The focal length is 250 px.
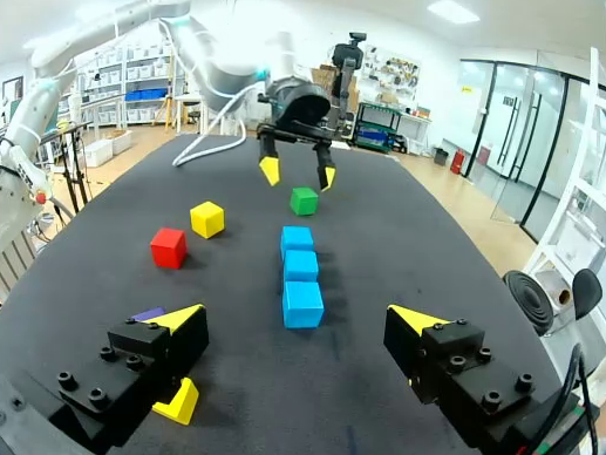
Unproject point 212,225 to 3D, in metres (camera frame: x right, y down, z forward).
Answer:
(-0.109, -0.002, 0.287)

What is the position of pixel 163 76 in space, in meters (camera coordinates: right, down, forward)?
(-2.465, -2.633, 3.253)

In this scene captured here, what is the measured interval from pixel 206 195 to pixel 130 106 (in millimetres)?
4922

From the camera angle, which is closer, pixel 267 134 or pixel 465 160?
pixel 267 134

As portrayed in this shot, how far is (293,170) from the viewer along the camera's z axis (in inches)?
19.84

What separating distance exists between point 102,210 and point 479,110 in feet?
16.307

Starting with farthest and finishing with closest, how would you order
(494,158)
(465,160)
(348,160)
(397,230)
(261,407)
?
(465,160) > (494,158) > (348,160) > (397,230) > (261,407)

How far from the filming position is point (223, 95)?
1.399ft

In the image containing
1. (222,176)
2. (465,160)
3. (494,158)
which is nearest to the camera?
(222,176)

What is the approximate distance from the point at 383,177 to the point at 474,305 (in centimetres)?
38.5

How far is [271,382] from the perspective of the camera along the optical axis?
0.159 meters

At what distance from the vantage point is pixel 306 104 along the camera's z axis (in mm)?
356

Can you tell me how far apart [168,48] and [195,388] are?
15.897 ft

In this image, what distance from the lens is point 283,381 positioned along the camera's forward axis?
161mm

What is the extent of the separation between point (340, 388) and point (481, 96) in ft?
16.263

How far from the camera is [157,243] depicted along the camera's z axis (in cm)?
22.1

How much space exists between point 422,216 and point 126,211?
504 mm

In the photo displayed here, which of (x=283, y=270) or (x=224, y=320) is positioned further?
(x=283, y=270)

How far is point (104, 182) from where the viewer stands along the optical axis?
183.3 centimetres

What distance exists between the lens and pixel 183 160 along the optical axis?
0.476 m

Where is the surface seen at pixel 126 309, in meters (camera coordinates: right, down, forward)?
(-0.166, 0.077, 0.180)

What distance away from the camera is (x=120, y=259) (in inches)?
8.93

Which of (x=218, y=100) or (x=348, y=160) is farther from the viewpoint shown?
(x=348, y=160)
